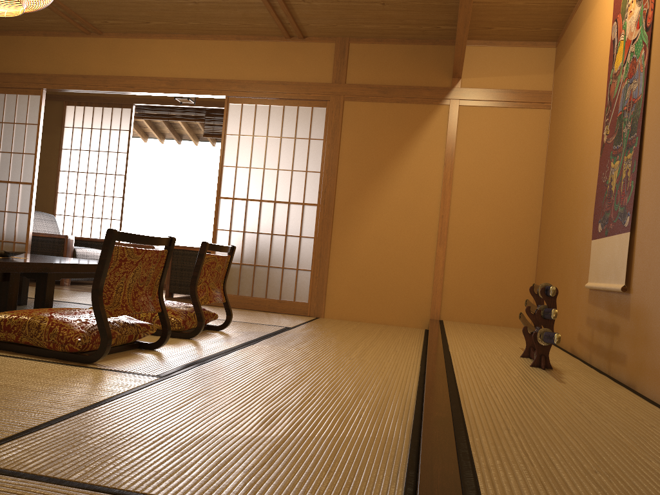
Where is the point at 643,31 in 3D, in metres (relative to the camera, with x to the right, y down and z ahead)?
(1.42, -1.03, 2.58)

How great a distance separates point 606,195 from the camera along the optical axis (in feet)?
9.51

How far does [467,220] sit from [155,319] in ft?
9.24

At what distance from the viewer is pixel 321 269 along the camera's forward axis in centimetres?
506

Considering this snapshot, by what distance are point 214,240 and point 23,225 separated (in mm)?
5168

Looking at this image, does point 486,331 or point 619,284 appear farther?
point 486,331

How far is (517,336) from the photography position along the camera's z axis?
409cm

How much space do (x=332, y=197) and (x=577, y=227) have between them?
2200mm

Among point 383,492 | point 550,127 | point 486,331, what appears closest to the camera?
point 383,492

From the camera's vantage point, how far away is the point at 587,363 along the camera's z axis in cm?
298

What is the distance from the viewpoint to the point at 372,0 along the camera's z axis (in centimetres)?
434

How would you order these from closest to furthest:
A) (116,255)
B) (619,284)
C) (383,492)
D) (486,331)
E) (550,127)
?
(383,492)
(116,255)
(619,284)
(486,331)
(550,127)

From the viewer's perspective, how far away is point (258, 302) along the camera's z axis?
5.19 metres

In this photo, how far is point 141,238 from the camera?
2427 mm

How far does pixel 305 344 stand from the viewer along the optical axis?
3357 millimetres

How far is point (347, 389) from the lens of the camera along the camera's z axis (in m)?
2.25

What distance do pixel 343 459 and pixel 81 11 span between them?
16.5 ft

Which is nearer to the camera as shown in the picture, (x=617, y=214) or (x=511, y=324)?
(x=617, y=214)

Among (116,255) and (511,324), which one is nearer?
(116,255)

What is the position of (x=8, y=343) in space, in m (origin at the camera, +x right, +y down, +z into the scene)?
(-1.34, 0.35, 2.37)

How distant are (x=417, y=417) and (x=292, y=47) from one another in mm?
4121

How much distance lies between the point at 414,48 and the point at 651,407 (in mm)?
3822

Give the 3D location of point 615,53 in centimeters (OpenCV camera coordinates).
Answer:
(150, -108, 300)
